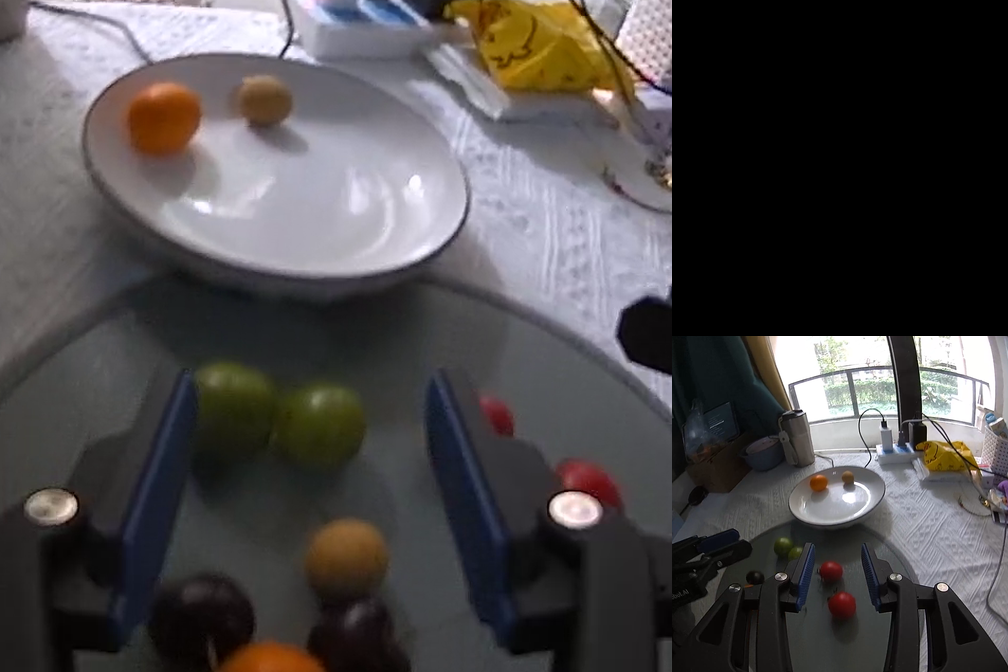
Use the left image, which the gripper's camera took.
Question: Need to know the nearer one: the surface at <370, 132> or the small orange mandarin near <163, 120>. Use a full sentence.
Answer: Of the surface at <370, 132> and the small orange mandarin near <163, 120>, the lower depth value goes to the small orange mandarin near <163, 120>.

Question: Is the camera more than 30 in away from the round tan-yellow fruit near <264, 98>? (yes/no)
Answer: no

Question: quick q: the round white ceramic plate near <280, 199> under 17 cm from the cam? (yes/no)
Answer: no

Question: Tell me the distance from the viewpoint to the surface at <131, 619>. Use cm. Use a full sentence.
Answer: The camera is separated from the surface at <131, 619> by 7.5 cm.

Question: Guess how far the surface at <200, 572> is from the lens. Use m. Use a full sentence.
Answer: The estimated depth of the surface at <200, 572> from the camera is 0.181 m.

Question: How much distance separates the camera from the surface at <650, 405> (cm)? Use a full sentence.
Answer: The surface at <650, 405> appears at a camera distance of 27.2 cm.

